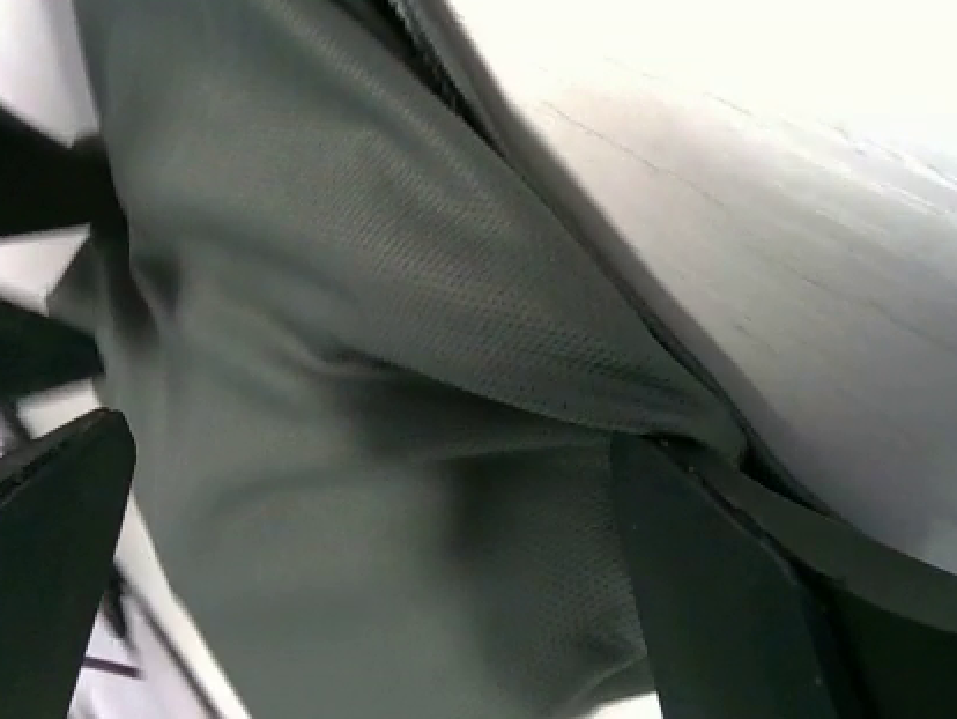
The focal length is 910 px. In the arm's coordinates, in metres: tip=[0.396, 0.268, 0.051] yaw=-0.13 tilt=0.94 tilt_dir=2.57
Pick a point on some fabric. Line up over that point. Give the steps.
Fabric: at (375, 368)
Spot straight below the gripper: (459, 390)
Error right in the image ≈ -0.020 m
Error up in the image ≈ -0.004 m
Image right, in the arm's axes = (cos(yaw), sin(yaw)) = (cos(-0.13), sin(-0.13)) = (0.992, -0.130)
Image up, in the arm's axes = (-sin(yaw), cos(yaw)) = (0.130, 0.992)
Move = error right * image right + error up * image up = -0.020 * (0.992, -0.130) + (-0.004) * (0.130, 0.992) = (-0.020, -0.001) m
Goal = tip + move = (0.396, 0.268) + (-0.020, -0.001) = (0.376, 0.267) m
Distance to move = sqrt((-0.020)^2 + (-0.001)^2) = 0.02002 m
Already lined up (within 0.02 m)? 0.02002 >= 0.02, so no
